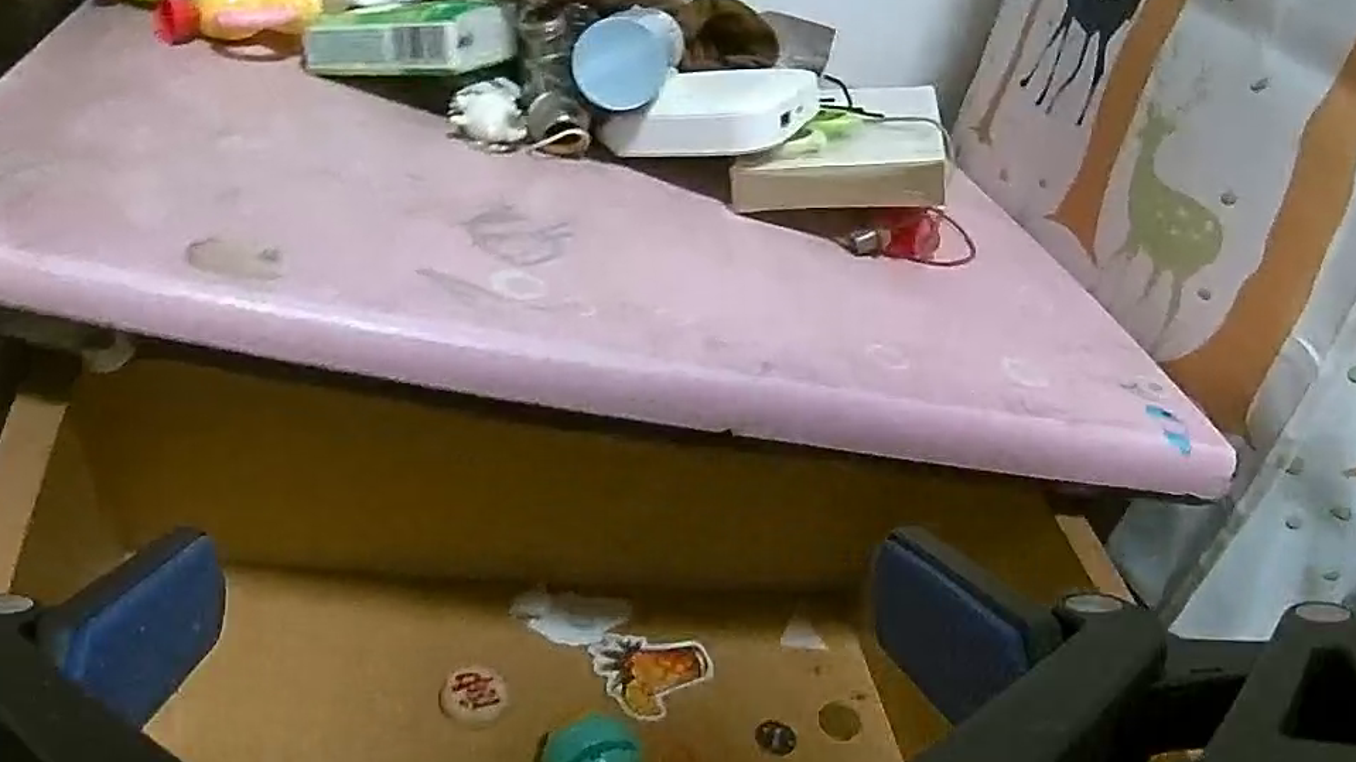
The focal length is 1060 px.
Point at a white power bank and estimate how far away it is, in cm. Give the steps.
Position in the image: (710, 110)
Edge pixels: (609, 116), (815, 110)
Apparent span = √((815 - 609)² + (116 - 110)²) = 206 px
Real span ≈ 8.5 cm
Depth = focal length × real span / apparent span = 1060 × 8.5 / 206 = 43.7 cm
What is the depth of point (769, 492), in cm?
34.7
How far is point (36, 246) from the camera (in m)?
0.26
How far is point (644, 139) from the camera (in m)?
0.41
